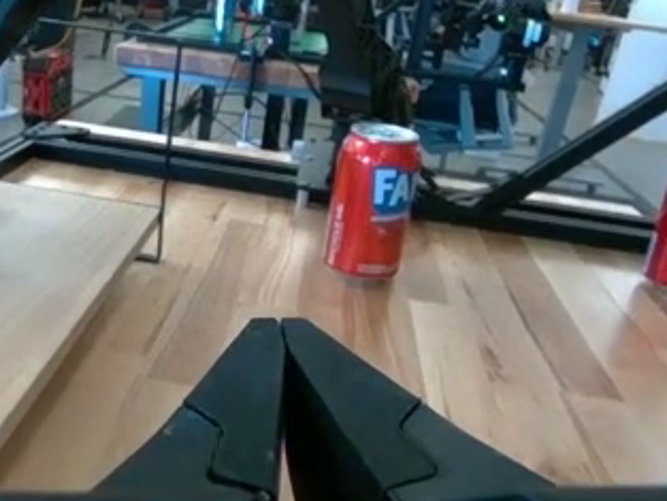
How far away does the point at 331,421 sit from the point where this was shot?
7.6 centimeters.
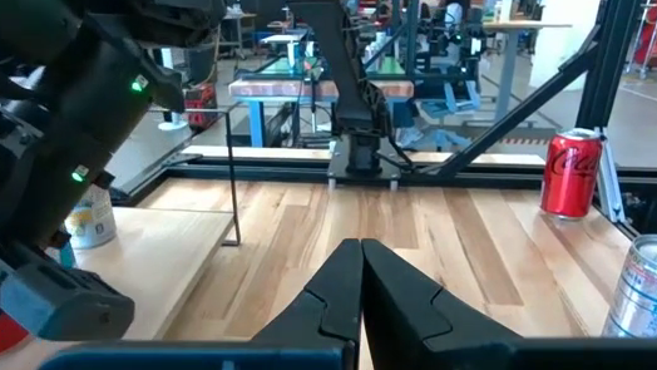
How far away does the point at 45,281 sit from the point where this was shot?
17.3 centimeters.
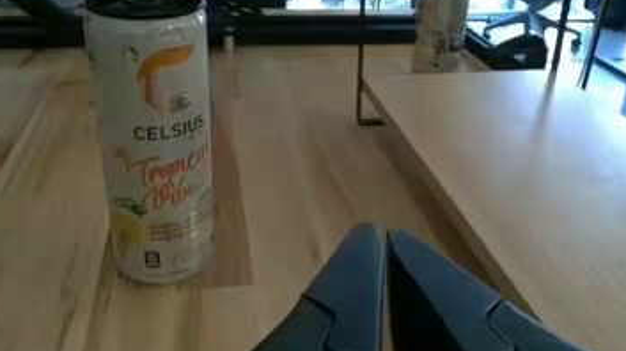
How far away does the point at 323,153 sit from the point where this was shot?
48.6 centimeters.
